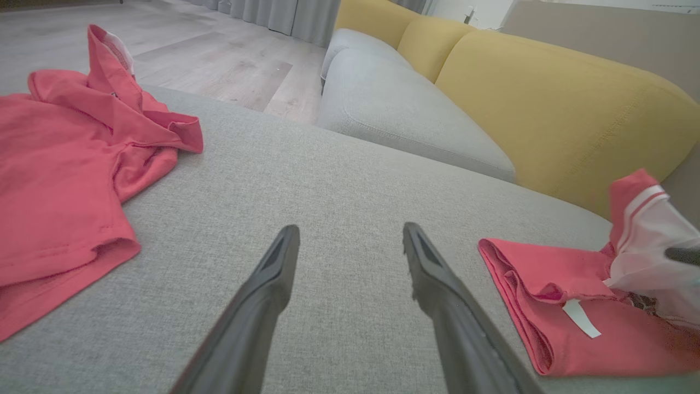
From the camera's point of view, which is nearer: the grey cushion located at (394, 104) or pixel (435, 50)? the grey cushion located at (394, 104)
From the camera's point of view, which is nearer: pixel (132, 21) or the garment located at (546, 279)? the garment located at (546, 279)
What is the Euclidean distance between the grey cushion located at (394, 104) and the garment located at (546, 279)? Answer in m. 0.623m
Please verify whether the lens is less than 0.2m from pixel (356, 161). no
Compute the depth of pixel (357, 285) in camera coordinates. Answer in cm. 21.3cm
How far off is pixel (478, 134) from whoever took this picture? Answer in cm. 82.5cm
